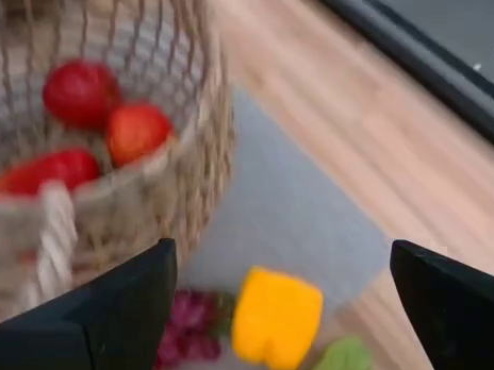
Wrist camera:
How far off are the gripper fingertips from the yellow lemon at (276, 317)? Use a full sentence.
Measured from the fingertips, the yellow lemon at (276, 317) is 172mm away.

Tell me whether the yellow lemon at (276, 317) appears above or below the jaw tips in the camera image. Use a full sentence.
The yellow lemon at (276, 317) appears below the jaw tips in the camera image.

